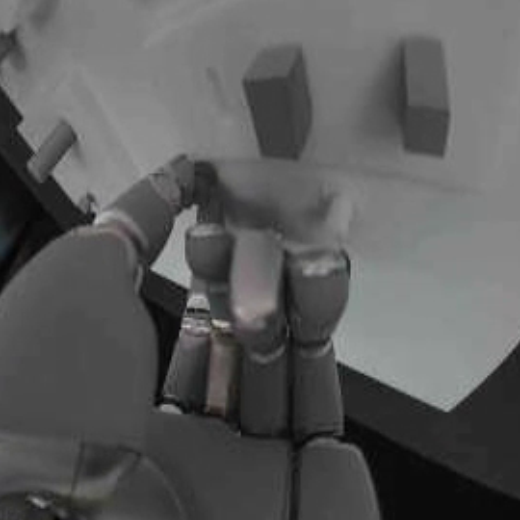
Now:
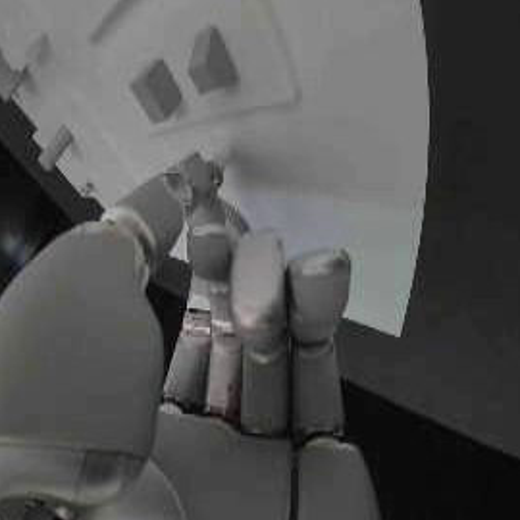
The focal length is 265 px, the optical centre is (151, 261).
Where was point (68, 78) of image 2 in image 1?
[79, 51]
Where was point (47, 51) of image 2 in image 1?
[52, 7]
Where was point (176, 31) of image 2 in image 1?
[347, 19]
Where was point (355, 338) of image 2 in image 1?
[389, 398]
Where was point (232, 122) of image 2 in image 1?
[363, 181]
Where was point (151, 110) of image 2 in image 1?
[270, 143]
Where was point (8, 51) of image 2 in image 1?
out of view
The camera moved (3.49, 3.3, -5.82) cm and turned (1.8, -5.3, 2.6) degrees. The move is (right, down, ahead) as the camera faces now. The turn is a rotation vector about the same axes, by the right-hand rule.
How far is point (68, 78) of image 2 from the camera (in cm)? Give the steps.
In image 1: (79, 51)
Lens distortion: too large to triangulate
Estimated depth: about 18.1 cm
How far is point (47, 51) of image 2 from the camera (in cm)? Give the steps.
In image 1: (52, 7)
Lens distortion: too large to triangulate
Estimated depth: about 16.8 cm
